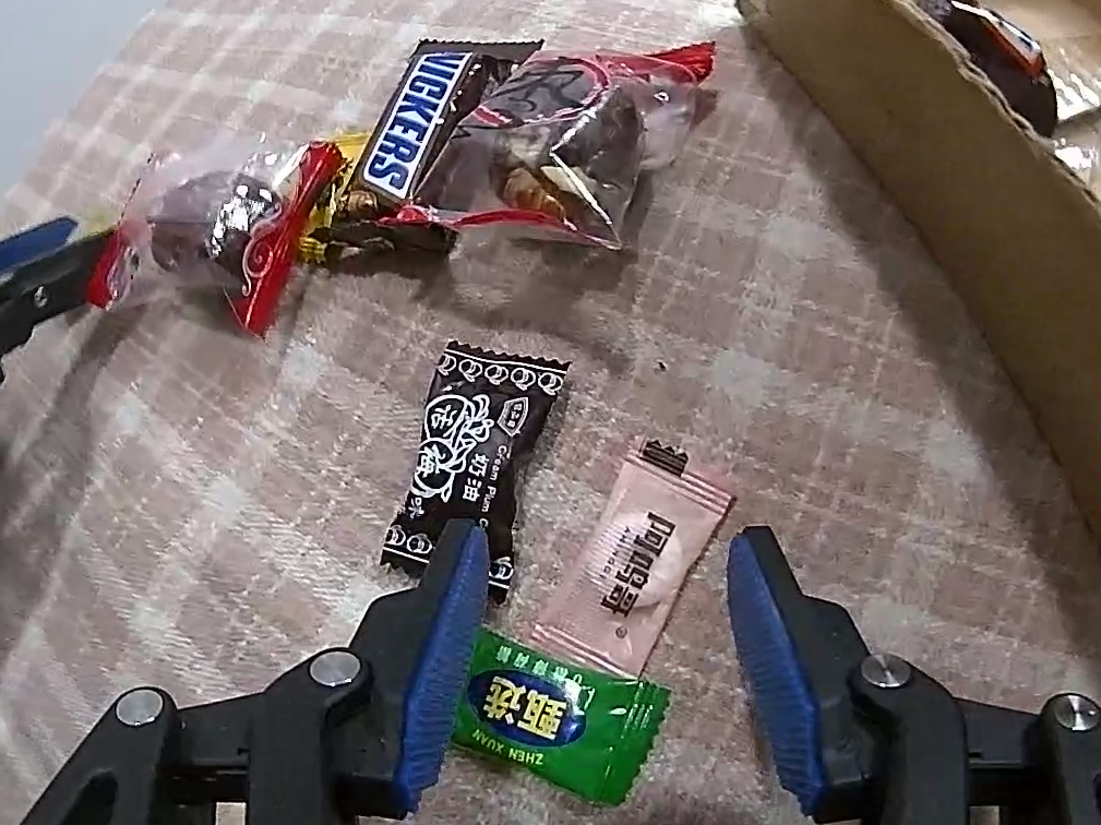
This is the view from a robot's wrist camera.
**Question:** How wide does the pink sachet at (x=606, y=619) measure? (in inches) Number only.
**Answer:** 0.8

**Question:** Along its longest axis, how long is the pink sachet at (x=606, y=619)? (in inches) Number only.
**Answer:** 1.8

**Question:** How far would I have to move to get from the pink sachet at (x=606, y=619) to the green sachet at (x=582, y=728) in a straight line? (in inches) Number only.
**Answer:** 0.9

